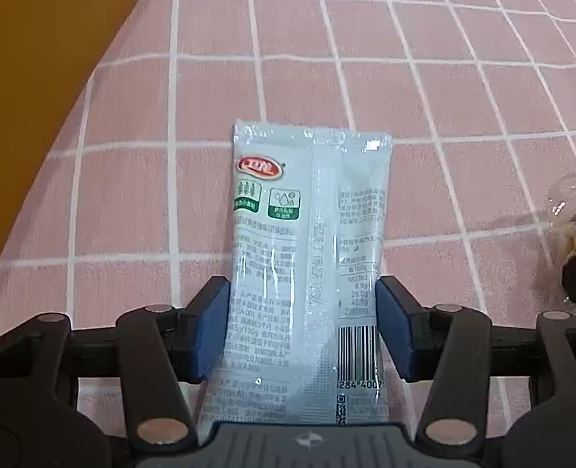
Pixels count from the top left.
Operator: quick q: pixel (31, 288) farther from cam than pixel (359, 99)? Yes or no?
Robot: No
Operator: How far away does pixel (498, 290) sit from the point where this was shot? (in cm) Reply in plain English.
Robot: Depth: 18.9 cm.
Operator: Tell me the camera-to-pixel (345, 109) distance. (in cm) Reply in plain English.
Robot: I'd estimate 21.3 cm.
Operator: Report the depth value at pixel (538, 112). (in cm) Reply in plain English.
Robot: Roughly 22.8 cm from the viewpoint.
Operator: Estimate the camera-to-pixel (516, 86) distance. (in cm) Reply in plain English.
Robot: The camera is 23.3 cm from pixel (516, 86).
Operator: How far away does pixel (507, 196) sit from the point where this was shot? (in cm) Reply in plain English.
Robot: The depth is 20.6 cm.
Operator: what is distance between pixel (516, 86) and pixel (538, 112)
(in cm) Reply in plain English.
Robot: Close to 1.9 cm.
